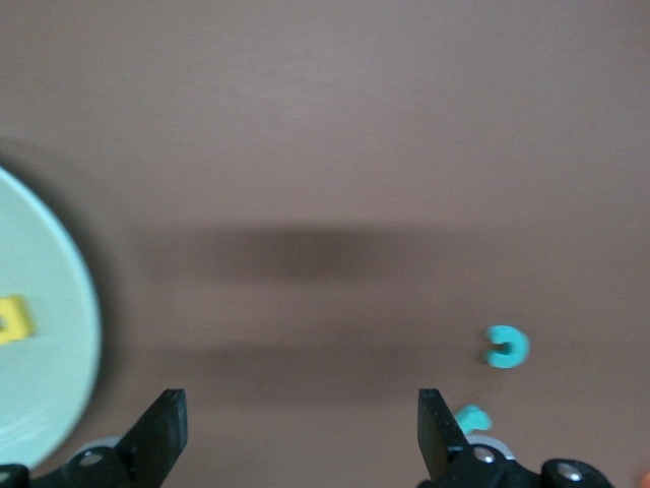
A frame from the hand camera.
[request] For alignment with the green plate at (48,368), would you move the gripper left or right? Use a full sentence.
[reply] The green plate at (48,368) is positioned to the gripper's left.
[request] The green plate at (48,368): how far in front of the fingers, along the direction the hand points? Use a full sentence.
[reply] The remaining forward travel before the fingers are even with the green plate at (48,368) is 5.3 centimetres.
